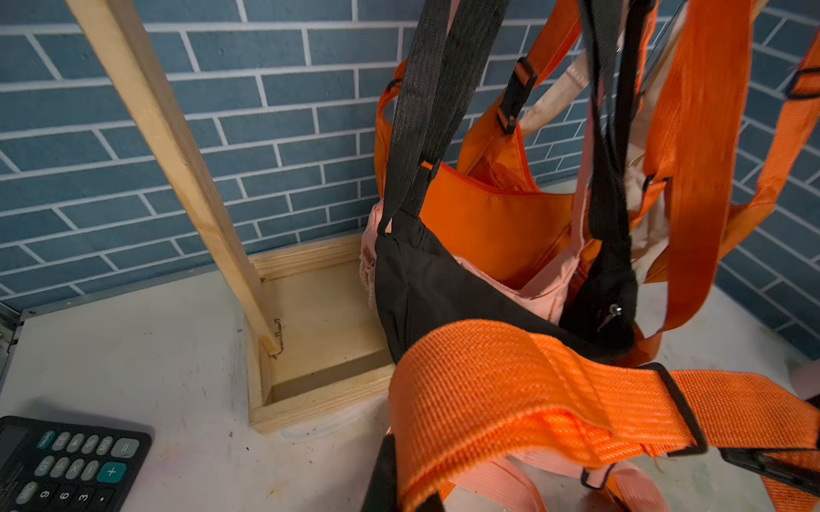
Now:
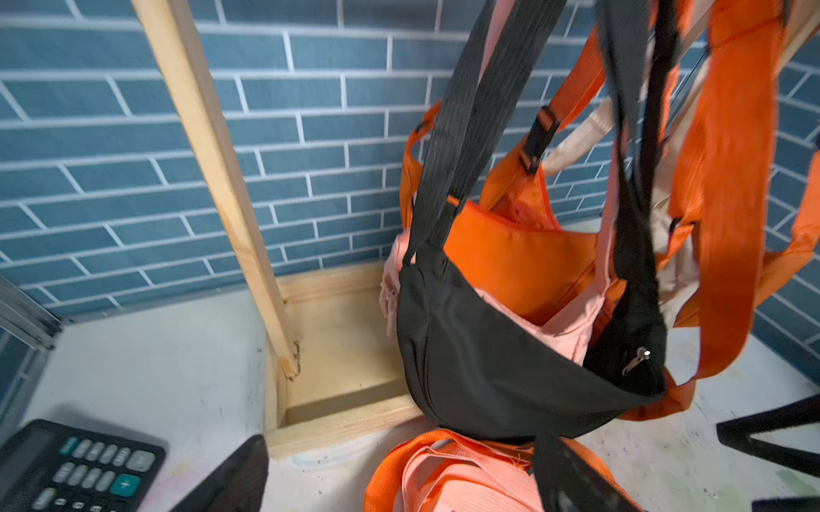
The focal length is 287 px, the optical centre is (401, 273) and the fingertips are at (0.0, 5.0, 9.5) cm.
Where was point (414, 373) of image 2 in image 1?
[396, 343]
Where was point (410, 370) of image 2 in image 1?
[392, 340]
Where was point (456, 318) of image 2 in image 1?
[434, 286]
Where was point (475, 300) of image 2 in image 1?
[453, 267]
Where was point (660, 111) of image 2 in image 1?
[637, 63]
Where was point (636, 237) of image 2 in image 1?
[611, 195]
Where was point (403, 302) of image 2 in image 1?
[380, 273]
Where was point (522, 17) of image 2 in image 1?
out of view
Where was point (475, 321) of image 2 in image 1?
[454, 288]
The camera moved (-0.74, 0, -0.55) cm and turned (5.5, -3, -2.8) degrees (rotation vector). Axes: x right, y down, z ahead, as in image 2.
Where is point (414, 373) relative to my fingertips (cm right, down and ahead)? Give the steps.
Same point in image 1: (396, 343)
Lens distortion: small
With the camera's turn undone = (396, 343) rotated by (-5.5, 3, 2.8) degrees = (407, 373)
Shift in x = 407 - 414 = -7 px, too small to triangulate
Depth ≈ 30.2 cm
Right of the camera ≈ 1.4 cm
Down from the camera ≈ 9.8 cm
From the fingertips = (right, down, depth) - fingertips = (1.4, 9.8, 30.2) - (0.0, 5.0, 9.5) = (1.4, 4.8, 20.7) cm
If I closed now, would that point be between the fingertips? no
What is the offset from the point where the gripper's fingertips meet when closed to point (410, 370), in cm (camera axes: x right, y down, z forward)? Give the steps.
Same point in image 1: (392, 340)
Lens distortion: small
With the camera's turn undone = (392, 340) rotated by (-5.5, 3, 2.8) degrees = (403, 370)
Shift in x = 403 - 410 = -7 px, too small to triangulate
Depth ≈ 30.0 cm
Right of the camera ≈ 1.0 cm
Down from the camera ≈ 9.4 cm
From the fingertips = (right, down, depth) - fingertips = (1.0, 9.4, 30.0) - (0.0, 5.0, 9.5) = (1.0, 4.4, 20.5) cm
If I closed now, would that point be between the fingertips? no
